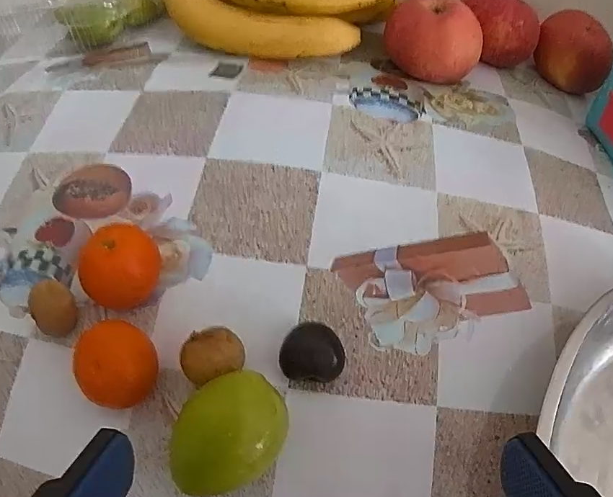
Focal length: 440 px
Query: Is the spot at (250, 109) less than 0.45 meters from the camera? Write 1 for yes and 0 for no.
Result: 1
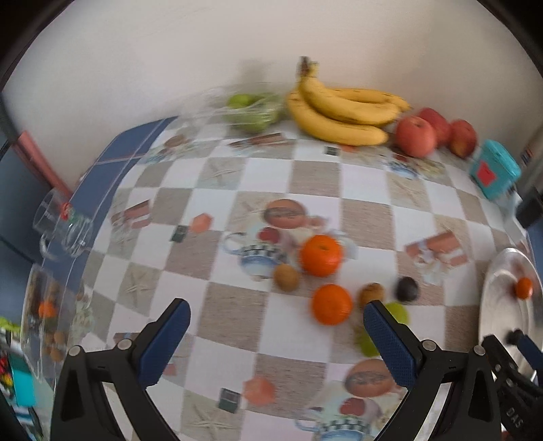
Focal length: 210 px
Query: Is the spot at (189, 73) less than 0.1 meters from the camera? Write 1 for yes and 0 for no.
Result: 0
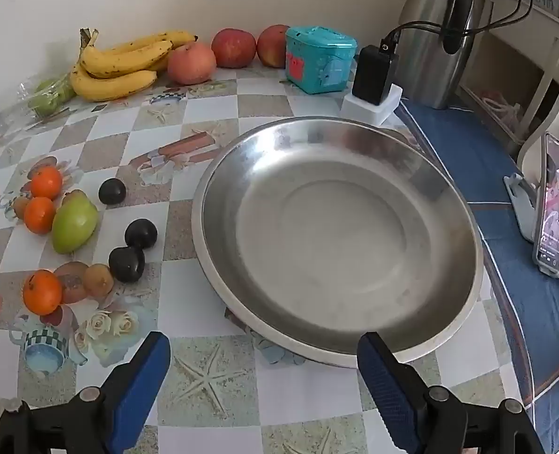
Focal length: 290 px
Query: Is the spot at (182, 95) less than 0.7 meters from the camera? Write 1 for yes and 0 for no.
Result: 1
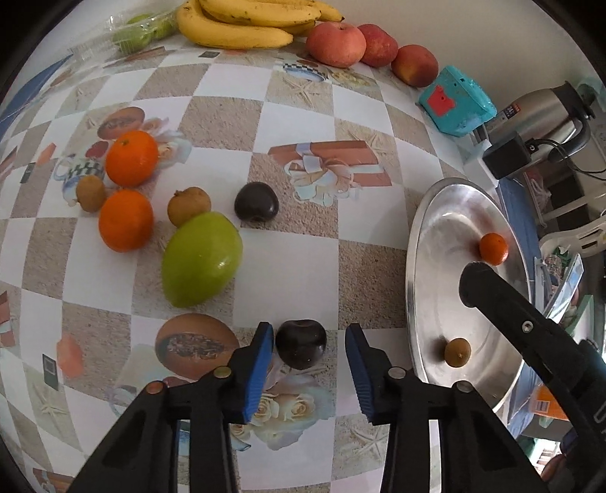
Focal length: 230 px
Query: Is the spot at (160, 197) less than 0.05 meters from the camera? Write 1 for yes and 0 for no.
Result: 0
